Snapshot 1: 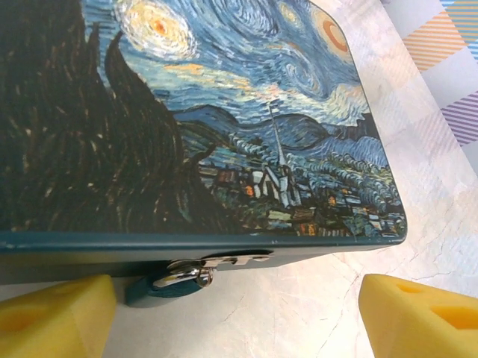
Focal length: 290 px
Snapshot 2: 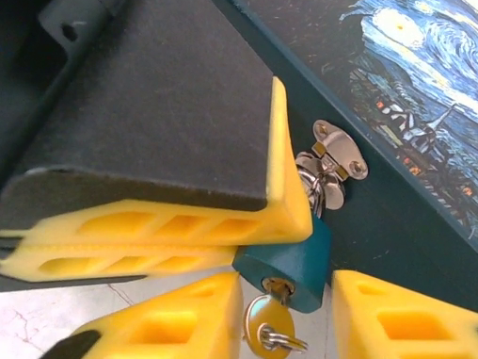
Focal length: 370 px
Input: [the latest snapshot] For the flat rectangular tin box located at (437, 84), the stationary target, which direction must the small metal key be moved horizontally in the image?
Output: right
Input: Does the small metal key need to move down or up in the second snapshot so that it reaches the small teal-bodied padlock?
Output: up
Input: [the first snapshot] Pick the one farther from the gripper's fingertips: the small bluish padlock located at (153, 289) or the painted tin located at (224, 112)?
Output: painted tin
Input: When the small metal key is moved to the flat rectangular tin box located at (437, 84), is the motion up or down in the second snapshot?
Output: up
